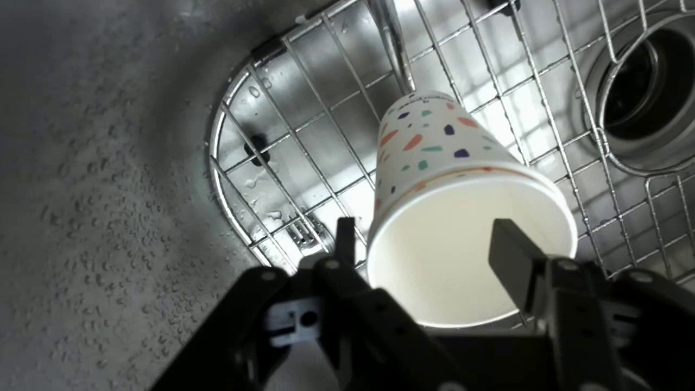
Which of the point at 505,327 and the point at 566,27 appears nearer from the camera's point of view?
the point at 566,27

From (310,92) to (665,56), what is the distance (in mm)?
292

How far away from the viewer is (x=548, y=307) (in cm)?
10.2

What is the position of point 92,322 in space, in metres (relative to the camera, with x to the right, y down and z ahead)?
(-0.099, 0.048, 0.152)

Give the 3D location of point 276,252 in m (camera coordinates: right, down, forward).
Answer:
(-0.056, 0.042, 0.303)

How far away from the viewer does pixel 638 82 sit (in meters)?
0.333

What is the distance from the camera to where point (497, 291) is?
0.581ft

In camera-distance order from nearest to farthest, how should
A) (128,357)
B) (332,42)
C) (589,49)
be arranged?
(128,357) → (332,42) → (589,49)

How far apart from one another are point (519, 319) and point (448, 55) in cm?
25.1

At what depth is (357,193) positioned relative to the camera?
0.980ft

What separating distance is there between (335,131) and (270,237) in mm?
88

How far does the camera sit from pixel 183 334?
0.200m

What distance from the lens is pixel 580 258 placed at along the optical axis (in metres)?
0.355

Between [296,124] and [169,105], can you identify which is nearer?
[169,105]

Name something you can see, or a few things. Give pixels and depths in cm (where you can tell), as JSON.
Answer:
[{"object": "fork", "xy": [303, 234], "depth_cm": 30.4}, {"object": "drain", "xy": [643, 90], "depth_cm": 34.0}, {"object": "wire grid", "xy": [329, 109]}]

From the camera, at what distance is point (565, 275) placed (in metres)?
0.117

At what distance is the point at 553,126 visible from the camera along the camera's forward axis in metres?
0.291

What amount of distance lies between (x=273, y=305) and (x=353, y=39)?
0.198m
